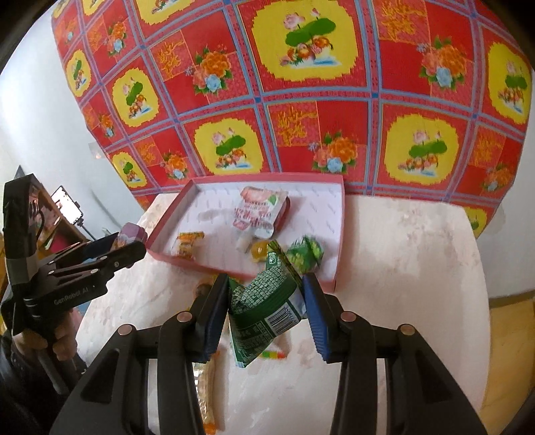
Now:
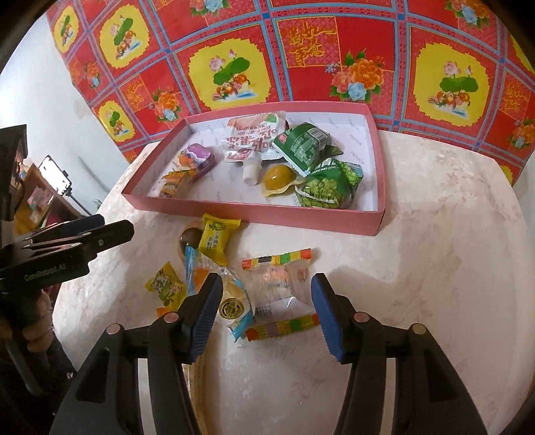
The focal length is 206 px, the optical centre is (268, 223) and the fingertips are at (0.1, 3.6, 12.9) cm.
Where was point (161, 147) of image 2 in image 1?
[174, 206]
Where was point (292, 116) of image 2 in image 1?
[281, 185]
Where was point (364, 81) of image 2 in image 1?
[341, 156]
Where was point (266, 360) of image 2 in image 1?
[255, 373]
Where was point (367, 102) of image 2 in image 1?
[343, 173]
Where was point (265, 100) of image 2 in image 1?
[259, 171]
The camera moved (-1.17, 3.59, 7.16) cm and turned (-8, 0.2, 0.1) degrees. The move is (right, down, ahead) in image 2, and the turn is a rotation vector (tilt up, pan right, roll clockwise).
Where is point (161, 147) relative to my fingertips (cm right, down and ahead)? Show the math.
Match in image 1: (174, 206)
Lens distortion: too large to triangulate
Estimated depth ≈ 26.1 cm
Right of the camera ≈ -15.8 cm
Down from the camera ≈ -11.3 cm
From the fingertips = (right, down, depth) - fingertips = (-15.8, -11.3, 26.1) - (0.1, 3.6, 12.9) = (-15.9, -14.9, 13.2) cm
Is that point where the fingertips would close? no
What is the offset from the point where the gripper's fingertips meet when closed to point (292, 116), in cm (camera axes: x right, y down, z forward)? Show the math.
Match in image 1: (281, 185)
Lens distortion: too large to triangulate
Estimated depth ≈ 24.8 cm
Right of the camera ≈ 3.2 cm
Down from the camera ≈ -14.4 cm
From the fingertips = (right, down, depth) - fingertips = (3.2, -14.4, 24.8) - (0.1, 3.6, 12.9) = (3.1, -18.0, 11.9) cm
Is that point where the fingertips would close? no
